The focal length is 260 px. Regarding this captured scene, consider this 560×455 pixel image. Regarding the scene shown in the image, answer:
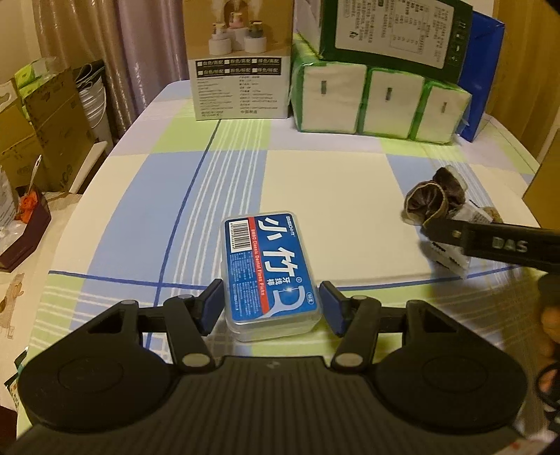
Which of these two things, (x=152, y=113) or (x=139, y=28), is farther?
(x=139, y=28)

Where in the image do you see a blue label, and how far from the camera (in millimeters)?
[268,269], 149 millimeters

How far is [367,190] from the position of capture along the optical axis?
0.252 meters

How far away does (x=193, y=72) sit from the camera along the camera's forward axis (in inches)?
11.32

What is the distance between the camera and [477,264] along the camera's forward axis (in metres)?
0.191

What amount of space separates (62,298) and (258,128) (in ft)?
0.975

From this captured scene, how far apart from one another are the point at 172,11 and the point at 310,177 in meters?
1.219

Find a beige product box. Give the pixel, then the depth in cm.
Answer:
[242, 59], 27.7 cm

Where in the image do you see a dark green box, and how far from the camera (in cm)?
[391,28], 21.4 cm

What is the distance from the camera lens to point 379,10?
0.199 m

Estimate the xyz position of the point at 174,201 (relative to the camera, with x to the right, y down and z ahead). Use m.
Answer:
(-0.095, -0.020, 0.238)

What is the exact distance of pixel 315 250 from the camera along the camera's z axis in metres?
0.205

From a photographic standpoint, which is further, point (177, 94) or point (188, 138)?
point (177, 94)

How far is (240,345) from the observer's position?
155mm

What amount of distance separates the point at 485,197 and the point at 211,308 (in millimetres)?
336

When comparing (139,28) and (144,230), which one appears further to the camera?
(139,28)

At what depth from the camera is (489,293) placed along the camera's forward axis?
0.559 ft

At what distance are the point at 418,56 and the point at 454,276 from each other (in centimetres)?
25.6

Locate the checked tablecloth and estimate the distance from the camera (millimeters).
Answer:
[336,195], 246 millimeters

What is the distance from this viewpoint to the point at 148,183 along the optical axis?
255 millimetres

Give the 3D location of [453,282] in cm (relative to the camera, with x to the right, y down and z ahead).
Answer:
(15.5, 5.2, 18.1)
